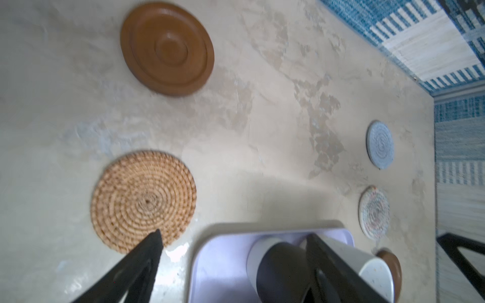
How big is the sideways gap from the hand to the brown coaster at pixel [144, 196], and which way? A rough figure will do. Spell it out. Left ten centimetres
Is the brown coaster at pixel [144, 196] beyond where the jaws end up after a 4 centimetres advance along their pointing direction? (yes/no) Yes
